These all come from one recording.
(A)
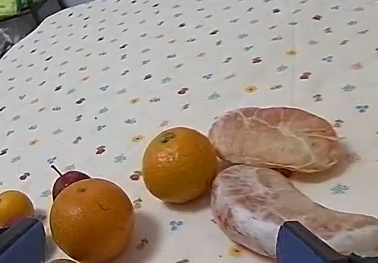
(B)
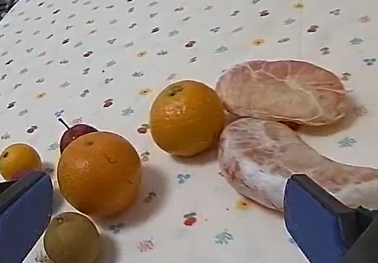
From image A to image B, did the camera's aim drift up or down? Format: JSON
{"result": "down"}

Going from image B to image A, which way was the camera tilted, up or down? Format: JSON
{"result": "up"}

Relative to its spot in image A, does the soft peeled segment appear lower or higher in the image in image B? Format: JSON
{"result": "higher"}

